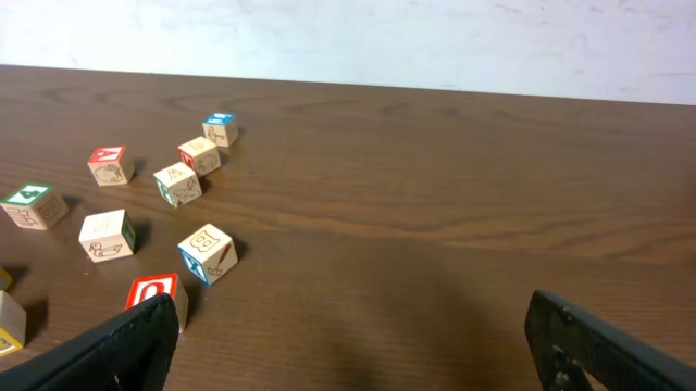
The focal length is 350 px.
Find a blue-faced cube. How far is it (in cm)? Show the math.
Pixel: (221, 131)
Opposite edges: (203, 129), (237, 129)
Size in pixels = 237 − 203 = 34 px
Actual size ≈ 3.9 cm
Depth = focal length × actual size ÷ size in pixels = 350 × 3.9 ÷ 34 = 40.1 cm
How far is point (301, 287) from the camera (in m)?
0.277
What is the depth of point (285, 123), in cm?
47.7
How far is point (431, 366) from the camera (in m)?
0.232
